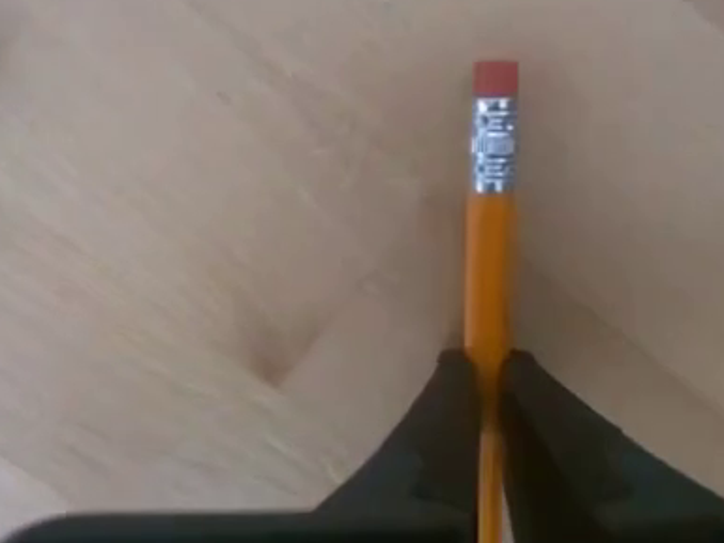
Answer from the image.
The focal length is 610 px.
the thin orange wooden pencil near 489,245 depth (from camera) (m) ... 0.079
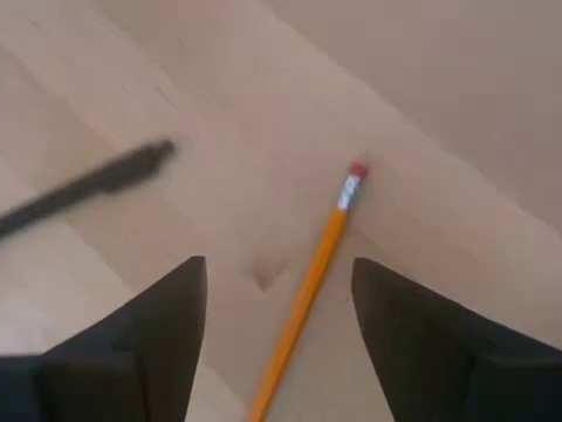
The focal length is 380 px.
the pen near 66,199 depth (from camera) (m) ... 0.177
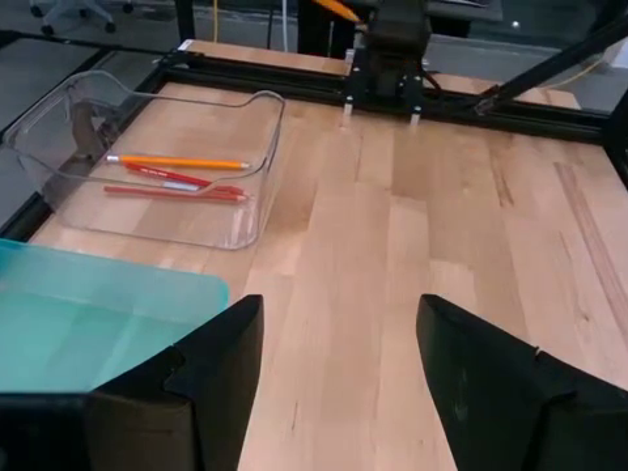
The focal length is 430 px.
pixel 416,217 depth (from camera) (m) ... 0.526
